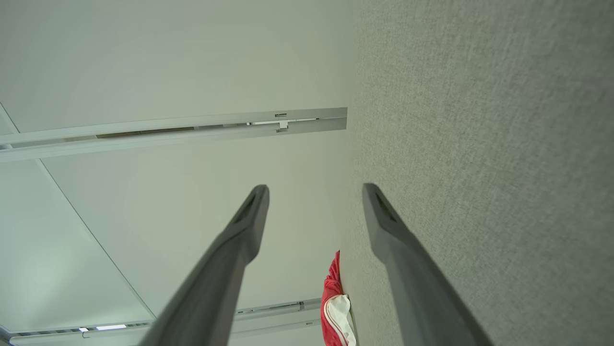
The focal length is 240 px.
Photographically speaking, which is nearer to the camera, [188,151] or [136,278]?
[188,151]

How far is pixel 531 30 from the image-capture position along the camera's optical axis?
0.102 metres

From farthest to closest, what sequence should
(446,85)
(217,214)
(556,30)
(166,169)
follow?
(217,214), (166,169), (446,85), (556,30)

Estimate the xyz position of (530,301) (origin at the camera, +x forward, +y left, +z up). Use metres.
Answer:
(0.118, -0.117, -0.067)

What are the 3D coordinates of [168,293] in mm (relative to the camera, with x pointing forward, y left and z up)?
(1128, 673, -591)

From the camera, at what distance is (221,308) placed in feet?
0.202

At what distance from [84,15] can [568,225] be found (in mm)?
885

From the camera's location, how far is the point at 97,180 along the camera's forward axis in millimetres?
772

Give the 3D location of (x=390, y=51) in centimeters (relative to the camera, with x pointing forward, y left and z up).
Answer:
(23.0, -8.2, 11.8)

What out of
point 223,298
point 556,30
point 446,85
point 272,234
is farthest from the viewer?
point 272,234

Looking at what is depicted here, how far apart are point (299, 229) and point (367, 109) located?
79.1cm

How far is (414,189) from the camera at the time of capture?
0.209 meters

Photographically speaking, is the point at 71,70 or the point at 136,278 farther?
the point at 136,278

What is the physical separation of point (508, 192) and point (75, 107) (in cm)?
95.0

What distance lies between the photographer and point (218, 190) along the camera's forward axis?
2.824ft

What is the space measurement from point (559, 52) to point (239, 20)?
0.658 metres

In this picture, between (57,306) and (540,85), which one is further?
(57,306)

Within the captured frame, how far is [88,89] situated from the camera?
2.059ft

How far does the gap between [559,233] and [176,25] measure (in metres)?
0.760

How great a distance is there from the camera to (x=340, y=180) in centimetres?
89.8

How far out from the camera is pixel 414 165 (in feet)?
0.670

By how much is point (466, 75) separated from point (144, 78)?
0.755 meters

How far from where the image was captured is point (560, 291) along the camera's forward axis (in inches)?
4.07
